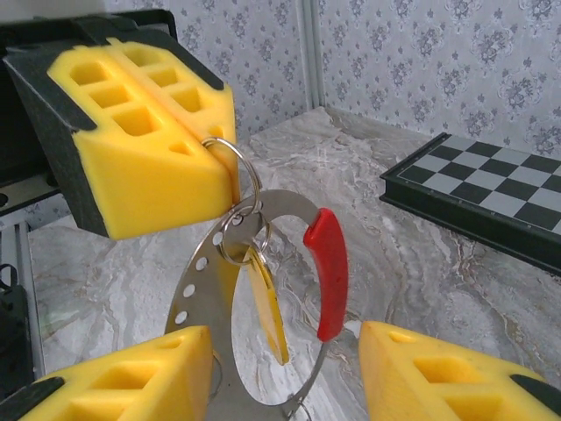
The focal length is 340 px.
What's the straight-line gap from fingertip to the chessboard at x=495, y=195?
0.446 m from the fingertips.
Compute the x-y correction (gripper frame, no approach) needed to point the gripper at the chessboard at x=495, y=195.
You'd move 0.277 m right and 0.097 m down.
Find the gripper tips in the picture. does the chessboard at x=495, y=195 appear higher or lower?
The chessboard at x=495, y=195 is higher in the picture.
